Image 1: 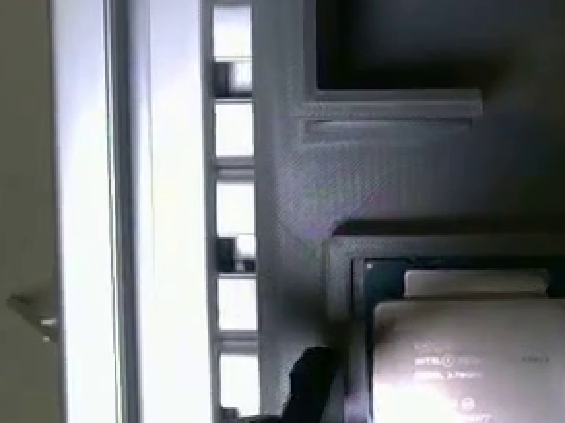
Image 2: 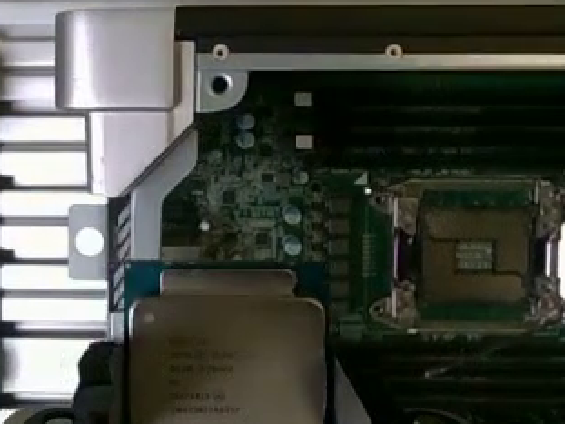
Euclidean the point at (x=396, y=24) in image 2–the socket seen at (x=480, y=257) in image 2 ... 0.19 m
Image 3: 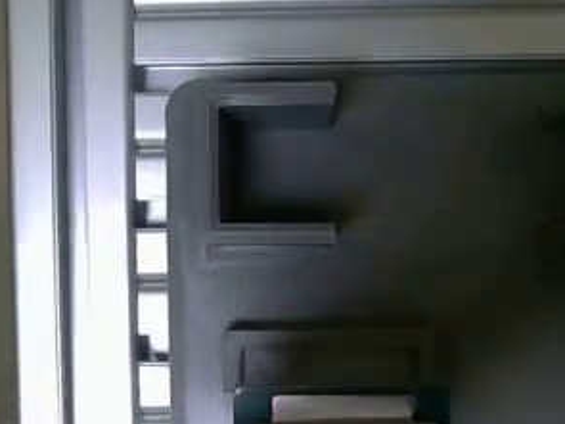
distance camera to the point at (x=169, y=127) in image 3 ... 0.22 m
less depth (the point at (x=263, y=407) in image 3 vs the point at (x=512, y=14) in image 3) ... the point at (x=263, y=407) in image 3
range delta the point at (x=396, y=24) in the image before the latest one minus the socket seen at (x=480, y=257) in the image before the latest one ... -0.17 m
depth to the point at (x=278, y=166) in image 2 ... 0.36 m
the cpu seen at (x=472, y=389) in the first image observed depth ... 0.15 m
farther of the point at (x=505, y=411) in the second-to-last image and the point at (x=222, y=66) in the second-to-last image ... the point at (x=505, y=411) in the second-to-last image
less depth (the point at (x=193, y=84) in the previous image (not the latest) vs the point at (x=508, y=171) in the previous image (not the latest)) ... the point at (x=193, y=84) in the previous image (not the latest)
